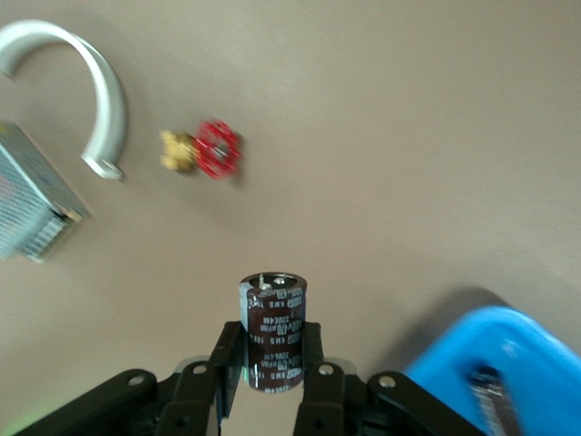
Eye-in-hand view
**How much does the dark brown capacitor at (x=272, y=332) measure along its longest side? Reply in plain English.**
Approximately 51 millimeters.

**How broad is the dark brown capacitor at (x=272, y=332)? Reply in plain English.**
Maybe 23 millimeters.

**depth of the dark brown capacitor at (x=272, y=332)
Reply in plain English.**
143 millimeters from the camera.

